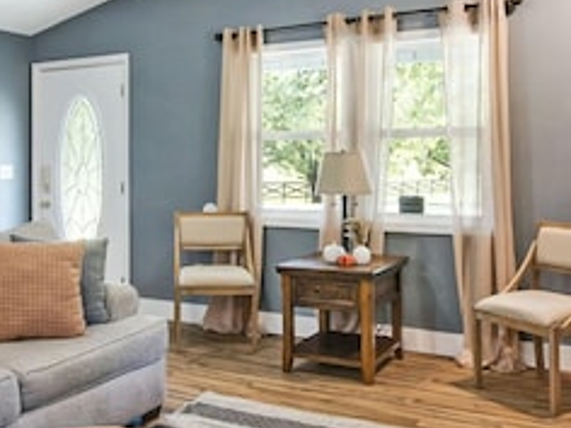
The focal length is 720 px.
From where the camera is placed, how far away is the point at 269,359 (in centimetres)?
453

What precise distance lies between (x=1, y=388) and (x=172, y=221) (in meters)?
3.01

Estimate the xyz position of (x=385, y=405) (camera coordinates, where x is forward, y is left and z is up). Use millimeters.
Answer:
(3737, -489, -954)

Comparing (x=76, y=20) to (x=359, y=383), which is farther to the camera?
(x=76, y=20)

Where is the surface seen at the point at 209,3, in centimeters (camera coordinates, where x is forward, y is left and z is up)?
(521, 58, 157)

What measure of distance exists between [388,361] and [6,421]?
8.26 ft

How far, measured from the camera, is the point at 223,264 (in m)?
5.10

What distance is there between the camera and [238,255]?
5.09m

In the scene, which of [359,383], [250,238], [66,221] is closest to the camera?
[359,383]

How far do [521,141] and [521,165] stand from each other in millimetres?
144

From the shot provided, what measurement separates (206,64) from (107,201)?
1.40m

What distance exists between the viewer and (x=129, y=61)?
18.1 feet

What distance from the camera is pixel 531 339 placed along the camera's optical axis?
4.41 meters

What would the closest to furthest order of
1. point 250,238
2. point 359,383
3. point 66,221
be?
point 359,383
point 250,238
point 66,221

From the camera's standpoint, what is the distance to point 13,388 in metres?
2.55

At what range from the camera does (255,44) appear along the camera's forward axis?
499 centimetres

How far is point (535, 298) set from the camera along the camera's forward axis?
3.87 meters

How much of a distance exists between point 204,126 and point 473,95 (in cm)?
196

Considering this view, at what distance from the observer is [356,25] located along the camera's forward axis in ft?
15.4

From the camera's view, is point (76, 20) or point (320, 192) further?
point (76, 20)

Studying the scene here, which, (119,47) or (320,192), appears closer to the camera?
(320,192)

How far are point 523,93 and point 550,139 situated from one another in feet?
1.02

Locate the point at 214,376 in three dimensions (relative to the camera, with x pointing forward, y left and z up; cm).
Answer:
(415, 42, -92)
